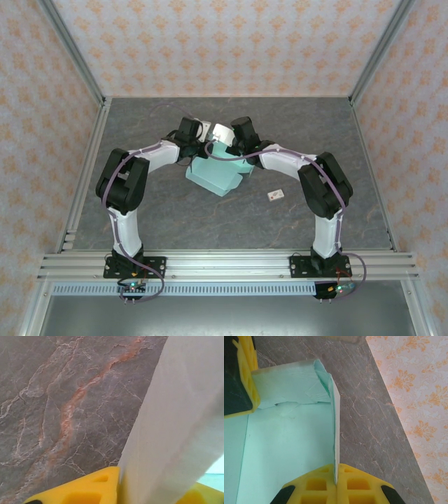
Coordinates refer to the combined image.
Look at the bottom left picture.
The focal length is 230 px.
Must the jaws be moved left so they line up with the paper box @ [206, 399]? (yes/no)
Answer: No
